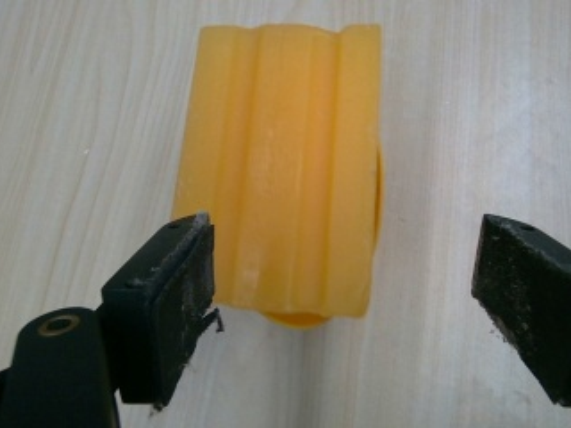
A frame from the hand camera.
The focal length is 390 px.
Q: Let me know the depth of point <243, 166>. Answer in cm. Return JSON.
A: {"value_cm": 13.8}
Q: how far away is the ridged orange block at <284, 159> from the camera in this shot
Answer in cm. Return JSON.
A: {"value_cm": 13.5}
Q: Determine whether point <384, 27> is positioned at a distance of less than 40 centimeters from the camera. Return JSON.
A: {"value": true}
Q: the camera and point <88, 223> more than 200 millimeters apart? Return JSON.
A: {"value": true}
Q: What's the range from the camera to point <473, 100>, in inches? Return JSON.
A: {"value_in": 8.5}
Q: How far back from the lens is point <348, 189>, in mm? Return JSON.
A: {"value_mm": 130}
